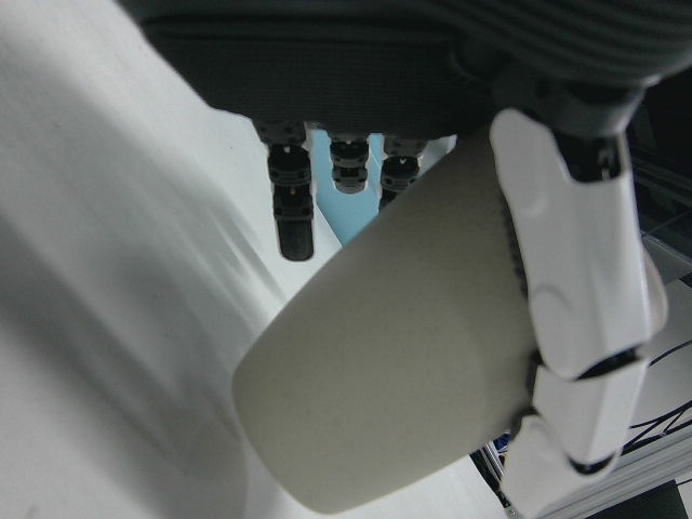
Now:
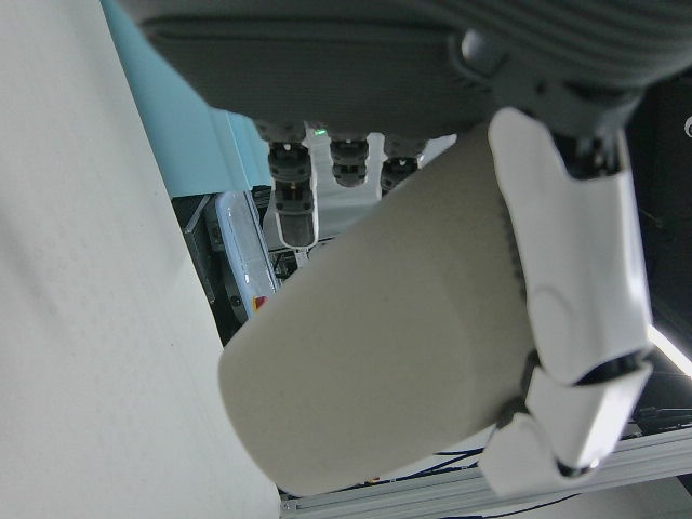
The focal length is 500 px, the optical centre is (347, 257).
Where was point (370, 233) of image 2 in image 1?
moved
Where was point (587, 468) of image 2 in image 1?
on the gripper
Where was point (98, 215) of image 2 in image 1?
hidden
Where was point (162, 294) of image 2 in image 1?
hidden
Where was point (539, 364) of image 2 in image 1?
on the gripper
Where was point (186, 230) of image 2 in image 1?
hidden
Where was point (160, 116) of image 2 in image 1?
[341, 214]
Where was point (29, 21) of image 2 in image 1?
hidden
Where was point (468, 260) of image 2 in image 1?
moved
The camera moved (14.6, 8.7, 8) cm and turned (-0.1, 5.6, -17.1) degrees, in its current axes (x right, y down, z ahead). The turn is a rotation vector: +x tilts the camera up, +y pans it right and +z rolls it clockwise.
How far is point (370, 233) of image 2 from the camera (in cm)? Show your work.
Match in image 1: it moved, so can't triangulate
Estimated depth ≈ 11.4 cm
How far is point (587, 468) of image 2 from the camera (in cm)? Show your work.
Match in image 1: it moves with the camera, so can't triangulate
Estimated depth ≈ 9.1 cm
